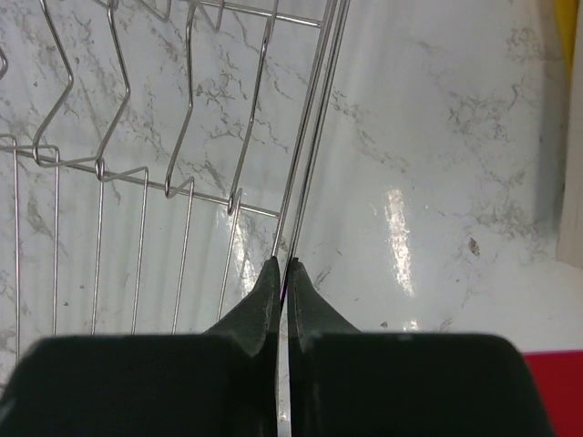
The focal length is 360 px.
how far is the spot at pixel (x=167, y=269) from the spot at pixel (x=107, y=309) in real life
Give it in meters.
It comes to 0.065 m.
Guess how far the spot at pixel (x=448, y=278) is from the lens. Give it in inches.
Estimated at 9.4 in.
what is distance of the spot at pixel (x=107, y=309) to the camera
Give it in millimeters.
Depth: 281 mm.
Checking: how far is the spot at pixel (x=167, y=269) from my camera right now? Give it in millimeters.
I'd estimate 266 mm.
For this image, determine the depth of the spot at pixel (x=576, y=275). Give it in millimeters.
228 mm from the camera.
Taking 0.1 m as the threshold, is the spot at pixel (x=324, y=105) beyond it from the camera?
yep
